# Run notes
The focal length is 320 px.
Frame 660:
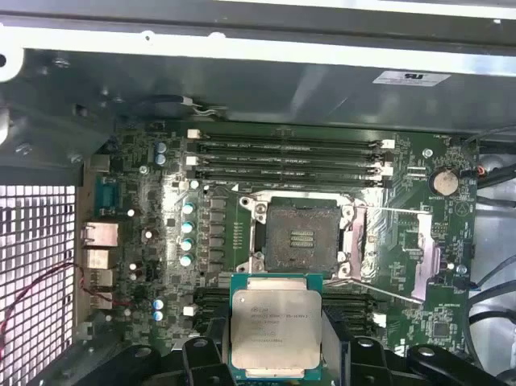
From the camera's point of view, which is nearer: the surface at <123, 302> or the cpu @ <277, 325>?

The cpu @ <277, 325>.

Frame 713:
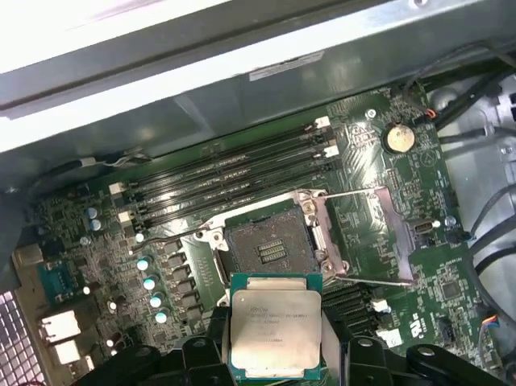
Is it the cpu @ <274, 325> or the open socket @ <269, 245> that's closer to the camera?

The cpu.

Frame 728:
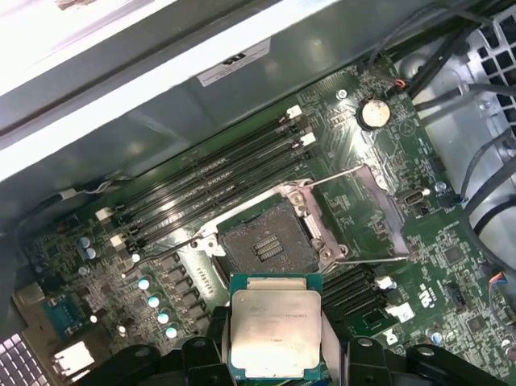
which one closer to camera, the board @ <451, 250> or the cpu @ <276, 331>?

The cpu.

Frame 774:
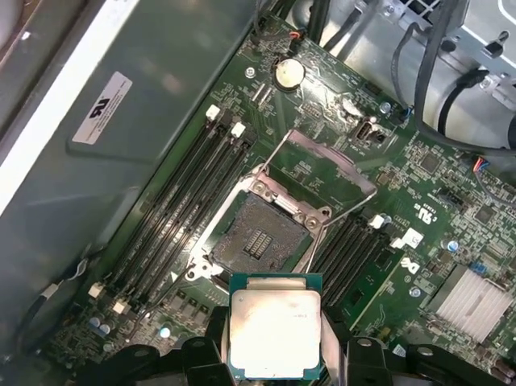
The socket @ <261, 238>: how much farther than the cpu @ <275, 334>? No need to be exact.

Roughly 0.09 metres.

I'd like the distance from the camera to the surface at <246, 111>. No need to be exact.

Roughly 0.23 metres.

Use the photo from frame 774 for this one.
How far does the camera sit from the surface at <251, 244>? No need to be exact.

Roughly 0.24 metres.

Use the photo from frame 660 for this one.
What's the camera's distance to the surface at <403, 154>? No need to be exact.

Roughly 0.27 metres.

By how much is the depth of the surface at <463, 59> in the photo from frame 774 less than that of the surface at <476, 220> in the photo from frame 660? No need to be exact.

0.04 metres.

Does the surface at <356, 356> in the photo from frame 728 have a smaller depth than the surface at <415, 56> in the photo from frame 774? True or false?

True.

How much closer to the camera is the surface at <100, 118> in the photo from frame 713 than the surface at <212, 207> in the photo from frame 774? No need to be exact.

0.15 metres.

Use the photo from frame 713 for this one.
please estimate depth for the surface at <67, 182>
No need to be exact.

Roughly 0.22 metres.

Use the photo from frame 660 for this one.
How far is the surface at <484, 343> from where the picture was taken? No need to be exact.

Roughly 0.29 metres.

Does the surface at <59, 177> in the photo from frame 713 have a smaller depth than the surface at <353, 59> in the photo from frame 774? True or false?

True.

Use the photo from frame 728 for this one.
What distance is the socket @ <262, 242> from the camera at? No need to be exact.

Roughly 0.24 metres.

